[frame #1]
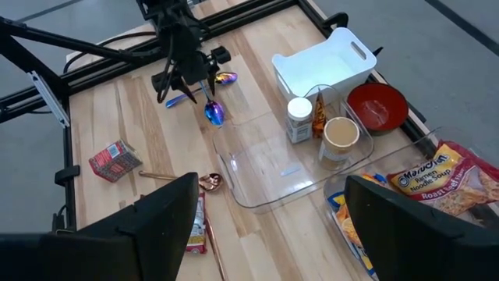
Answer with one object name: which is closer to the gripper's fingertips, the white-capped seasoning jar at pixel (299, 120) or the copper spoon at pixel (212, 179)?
the white-capped seasoning jar
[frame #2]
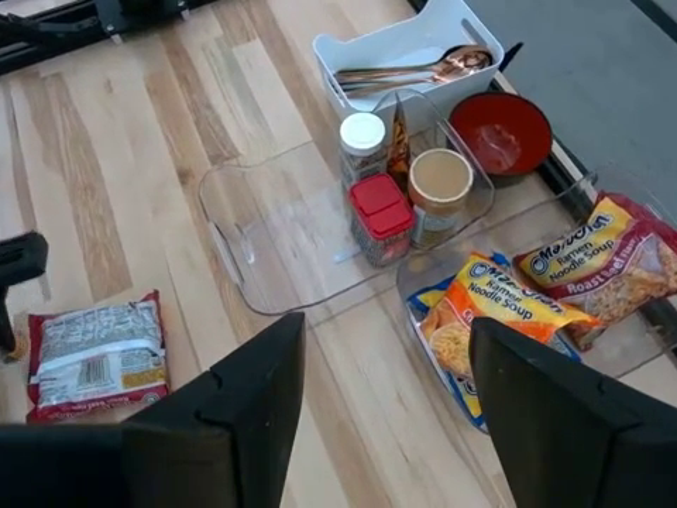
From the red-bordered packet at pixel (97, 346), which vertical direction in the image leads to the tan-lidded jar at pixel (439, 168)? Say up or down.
up
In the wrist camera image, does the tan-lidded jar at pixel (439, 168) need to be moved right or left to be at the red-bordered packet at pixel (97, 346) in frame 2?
left
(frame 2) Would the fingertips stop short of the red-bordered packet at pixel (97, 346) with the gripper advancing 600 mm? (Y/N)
N
